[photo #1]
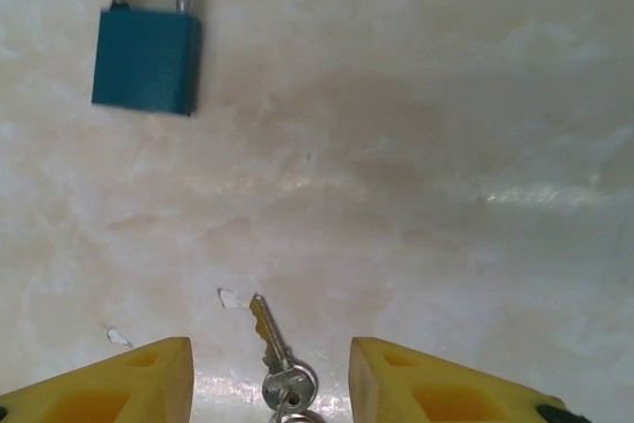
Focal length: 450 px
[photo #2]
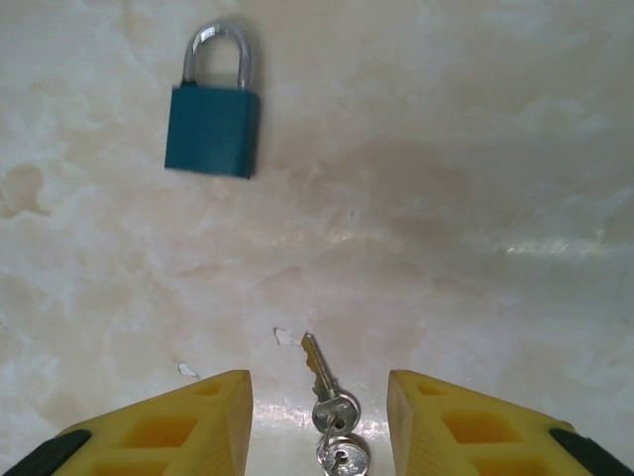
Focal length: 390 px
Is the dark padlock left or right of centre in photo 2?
left

